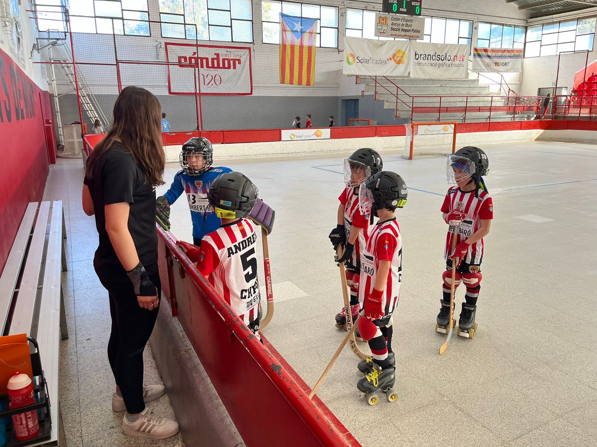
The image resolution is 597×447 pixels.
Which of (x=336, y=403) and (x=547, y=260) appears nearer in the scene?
(x=336, y=403)

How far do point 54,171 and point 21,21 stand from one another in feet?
15.6

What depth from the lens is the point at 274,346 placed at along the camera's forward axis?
367 centimetres

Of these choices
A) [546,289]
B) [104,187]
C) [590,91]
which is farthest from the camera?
[590,91]

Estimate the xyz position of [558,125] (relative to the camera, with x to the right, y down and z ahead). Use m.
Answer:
(13.71, -5.18, 23.30)

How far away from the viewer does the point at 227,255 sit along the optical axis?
7.97 feet

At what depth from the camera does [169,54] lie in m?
22.1

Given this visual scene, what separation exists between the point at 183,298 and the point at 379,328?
4.38 ft

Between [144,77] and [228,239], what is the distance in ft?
72.4

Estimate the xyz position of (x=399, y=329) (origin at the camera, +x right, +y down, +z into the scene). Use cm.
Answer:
(90, 95, 396)

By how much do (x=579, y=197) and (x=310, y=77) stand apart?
18.4 metres

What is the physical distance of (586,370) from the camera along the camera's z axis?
10.9ft

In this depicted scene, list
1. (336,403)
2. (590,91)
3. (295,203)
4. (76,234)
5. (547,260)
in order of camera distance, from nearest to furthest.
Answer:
(336,403) → (547,260) → (76,234) → (295,203) → (590,91)

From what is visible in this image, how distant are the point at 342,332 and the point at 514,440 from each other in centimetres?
160

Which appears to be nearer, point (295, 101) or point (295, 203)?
point (295, 203)

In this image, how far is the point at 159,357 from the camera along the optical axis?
3316 millimetres

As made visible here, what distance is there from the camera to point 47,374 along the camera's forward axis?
2441mm

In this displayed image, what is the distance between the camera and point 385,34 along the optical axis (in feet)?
72.1

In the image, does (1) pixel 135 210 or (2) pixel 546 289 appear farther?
(2) pixel 546 289

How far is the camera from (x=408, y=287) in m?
4.88

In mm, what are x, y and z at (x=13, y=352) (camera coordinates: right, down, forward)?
(-1215, 553, 1885)

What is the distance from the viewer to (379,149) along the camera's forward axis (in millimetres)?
19578

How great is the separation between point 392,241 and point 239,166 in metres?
12.5
